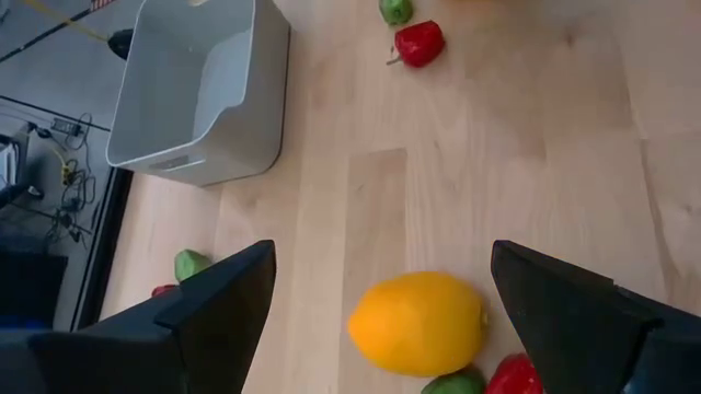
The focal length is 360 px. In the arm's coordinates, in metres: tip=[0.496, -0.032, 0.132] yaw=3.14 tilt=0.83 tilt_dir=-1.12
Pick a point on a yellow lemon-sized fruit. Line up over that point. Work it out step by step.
Yellow lemon-sized fruit: pixel (414, 322)
Spot straight below the gripper: (447, 294)
Gap right in the picture ~ -0.017 m
Gap up in the picture ~ -0.014 m
Picture right, in the arm's axes = (cos(yaw), sin(yaw)) = (cos(3.14), sin(3.14)) = (-1.000, 0.002)
Picture up, in the arm's axes = (-sin(yaw), cos(yaw)) = (-0.002, -1.000)
Move = gap right * picture right + gap up * picture up = -0.017 * (-1.000, 0.002) + (-0.014) * (-0.002, -1.000) = (0.017, 0.014) m
New position = tip + move = (0.496, -0.032) + (0.017, 0.014) = (0.513, -0.018) m
Distance to move = sqrt(0.017**2 + 0.014**2) = 0.022 m
Lined up already (within 0.02 m)? 0.022 >= 0.02, so no
